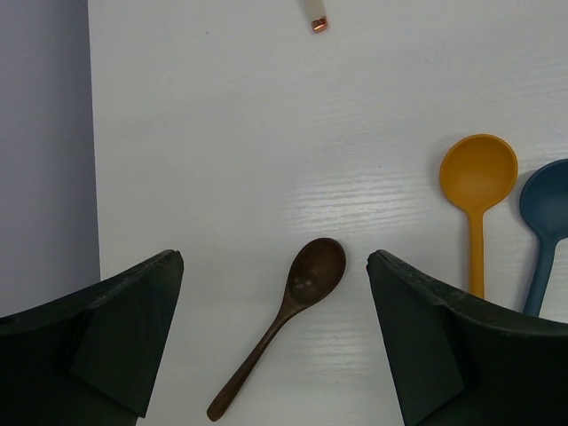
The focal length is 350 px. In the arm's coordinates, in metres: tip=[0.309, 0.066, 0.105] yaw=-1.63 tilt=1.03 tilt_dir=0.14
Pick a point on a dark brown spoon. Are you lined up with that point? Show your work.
Dark brown spoon: pixel (318, 266)
Where the gripper would land if it went straight down: (315, 255)
Gap right in the picture ~ 0.001 m
Gap up in the picture ~ -0.007 m
Picture right, in the arm's axes = (cos(yaw), sin(yaw)) = (cos(-1.63), sin(-1.63)) = (-0.059, -0.998)
Picture up, in the arm's axes = (-sin(yaw), cos(yaw)) = (0.998, -0.059)
Move = gap right * picture right + gap up * picture up = 0.001 * (-0.059, -0.998) + (-0.007) * (0.998, -0.059) = (-0.007, -0.001) m
Goal = tip + move = (0.309, 0.066) + (-0.007, -0.001) = (0.302, 0.065) m
Length of the move = sqrt((-0.007)**2 + (-0.001)**2) = 0.007 m
Lined up (within 0.02 m)? 0.007 < 0.02, so yes
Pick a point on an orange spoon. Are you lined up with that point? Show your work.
Orange spoon: pixel (480, 169)
Where the gripper would land if it went straight down: (315, 255)
Gap right in the picture ~ 0.099 m
Gap up in the picture ~ 0.049 m
Picture right, in the arm's axes = (cos(yaw), sin(yaw)) = (cos(-1.63), sin(-1.63)) = (-0.059, -0.998)
Picture up, in the arm's axes = (-sin(yaw), cos(yaw)) = (0.998, -0.059)
Move = gap right * picture right + gap up * picture up = 0.099 * (-0.059, -0.998) + 0.049 * (0.998, -0.059) = (0.043, -0.102) m
Goal = tip + move = (0.309, 0.066) + (0.043, -0.102) = (0.352, -0.036) m
Length of the move = sqrt(0.043**2 + (-0.102)**2) = 0.111 m
Lined up (within 0.02 m)? 0.111 >= 0.02, so no
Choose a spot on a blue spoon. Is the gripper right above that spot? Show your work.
Blue spoon: pixel (543, 203)
Where the gripper would land if it went straight down: (315, 255)
Gap right in the picture ~ 0.130 m
Gap up in the picture ~ 0.028 m
Picture right, in the arm's axes = (cos(yaw), sin(yaw)) = (cos(-1.63), sin(-1.63)) = (-0.059, -0.998)
Picture up, in the arm's axes = (-sin(yaw), cos(yaw)) = (0.998, -0.059)
Move = gap right * picture right + gap up * picture up = 0.130 * (-0.059, -0.998) + 0.028 * (0.998, -0.059) = (0.020, -0.131) m
Goal = tip + move = (0.309, 0.066) + (0.020, -0.131) = (0.329, -0.065) m
Length of the move = sqrt(0.020**2 + (-0.131)**2) = 0.133 m
Lined up (within 0.02 m)? 0.133 >= 0.02, so no
